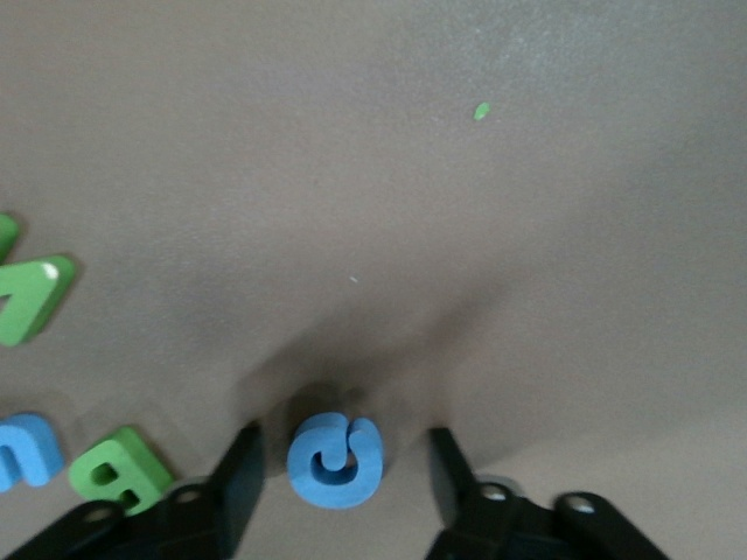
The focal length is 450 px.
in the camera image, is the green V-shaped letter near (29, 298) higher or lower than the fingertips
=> Higher.
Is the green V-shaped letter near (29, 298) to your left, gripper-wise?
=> Yep.
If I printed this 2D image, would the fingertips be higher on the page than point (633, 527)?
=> Yep.
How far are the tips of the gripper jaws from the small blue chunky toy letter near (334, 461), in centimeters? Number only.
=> 2.1
